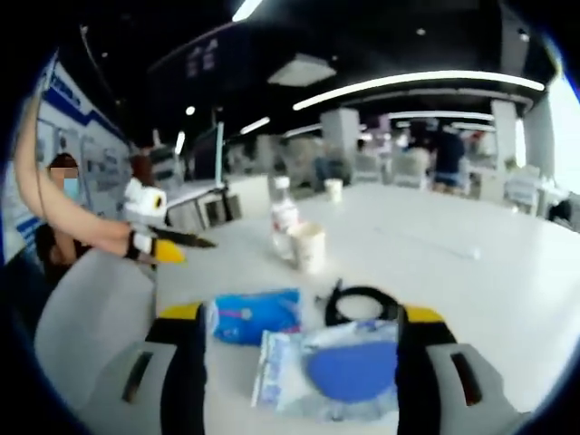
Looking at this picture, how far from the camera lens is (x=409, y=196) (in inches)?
32.20

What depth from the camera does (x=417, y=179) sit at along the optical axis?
7.197 feet

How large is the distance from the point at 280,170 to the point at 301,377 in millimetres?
4491

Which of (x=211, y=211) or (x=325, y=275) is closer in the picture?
(x=325, y=275)

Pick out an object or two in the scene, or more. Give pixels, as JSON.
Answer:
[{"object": "bare forearm", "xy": [62, 213]}]

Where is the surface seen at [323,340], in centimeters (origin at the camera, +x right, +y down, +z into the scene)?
(2.9, 14.3, 19.9)

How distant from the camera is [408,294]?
0.867ft

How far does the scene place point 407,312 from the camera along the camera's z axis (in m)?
0.084

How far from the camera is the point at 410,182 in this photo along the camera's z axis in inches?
90.13

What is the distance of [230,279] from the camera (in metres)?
0.364

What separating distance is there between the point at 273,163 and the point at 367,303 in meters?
4.487

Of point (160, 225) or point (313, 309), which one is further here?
point (160, 225)

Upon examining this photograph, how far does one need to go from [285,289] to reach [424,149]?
275.6 cm

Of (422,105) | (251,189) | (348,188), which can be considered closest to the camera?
(348,188)

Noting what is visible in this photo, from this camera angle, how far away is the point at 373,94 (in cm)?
403.6

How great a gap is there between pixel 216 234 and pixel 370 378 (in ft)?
1.979

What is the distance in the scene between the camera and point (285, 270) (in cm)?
38.4

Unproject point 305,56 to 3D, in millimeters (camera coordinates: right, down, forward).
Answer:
(100, -2578, 2197)
